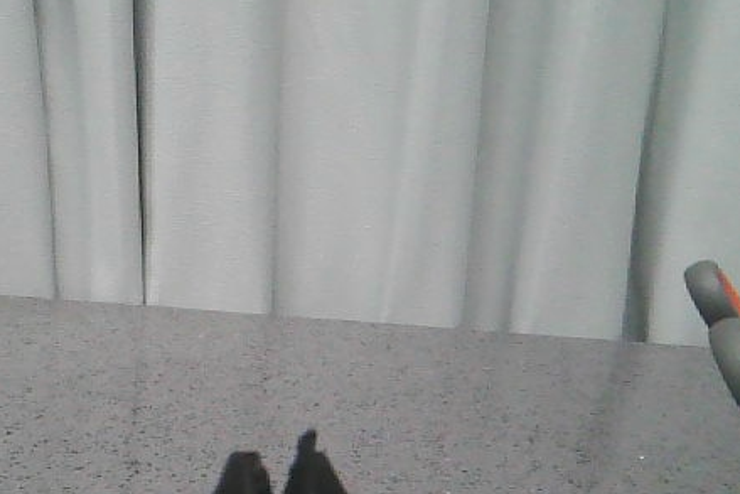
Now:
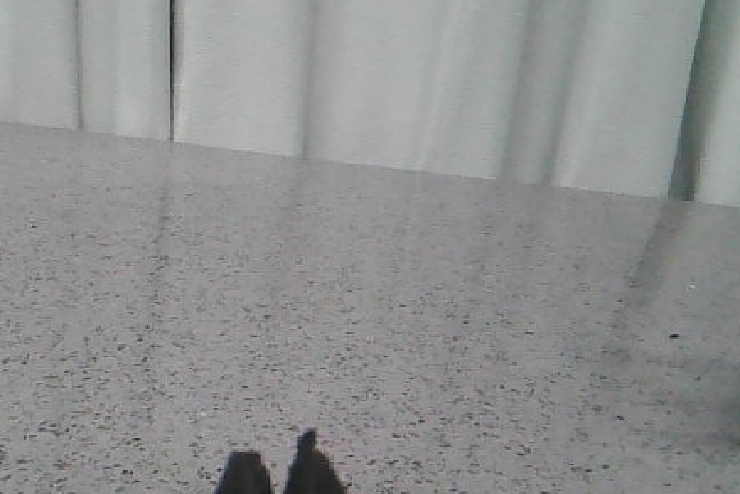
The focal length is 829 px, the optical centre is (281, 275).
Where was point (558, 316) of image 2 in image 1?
out of view
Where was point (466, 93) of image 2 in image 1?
[422, 251]
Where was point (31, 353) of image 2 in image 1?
out of view
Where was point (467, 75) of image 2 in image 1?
[423, 234]
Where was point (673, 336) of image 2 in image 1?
out of view
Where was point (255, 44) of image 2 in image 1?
[221, 214]
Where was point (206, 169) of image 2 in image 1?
[177, 338]
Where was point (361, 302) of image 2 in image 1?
out of view
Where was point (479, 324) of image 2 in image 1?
out of view
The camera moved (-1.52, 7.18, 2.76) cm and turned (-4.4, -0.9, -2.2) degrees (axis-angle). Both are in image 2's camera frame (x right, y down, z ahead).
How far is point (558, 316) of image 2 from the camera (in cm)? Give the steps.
In image 1: out of view, so can't triangulate
Depth: about 41.8 cm
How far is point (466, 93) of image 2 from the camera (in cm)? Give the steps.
In image 1: (422, 251)
Lens distortion: small
Without the rotation = (422, 251) rotated by (4.4, 0.9, 2.2) degrees = (438, 193)
Parallax in y = 193 - 93 = 100 px
Pixels from centre = 193 - 275 = -82 px
Depth = (focal length * move down - pixels from centre * move ahead) / parallax = (829 * 7.18 - (-82) * 2.76) / 100 = (5952.22 - (-226.32)) / 100 = 6178.54 / 100 = 61.8 cm
